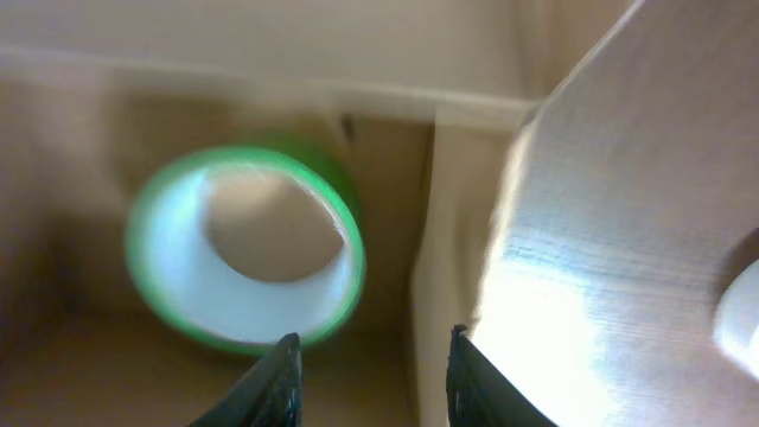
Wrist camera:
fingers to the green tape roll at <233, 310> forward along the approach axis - 3.0 in
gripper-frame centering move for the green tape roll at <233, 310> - left 2.7 in and down 1.9 in
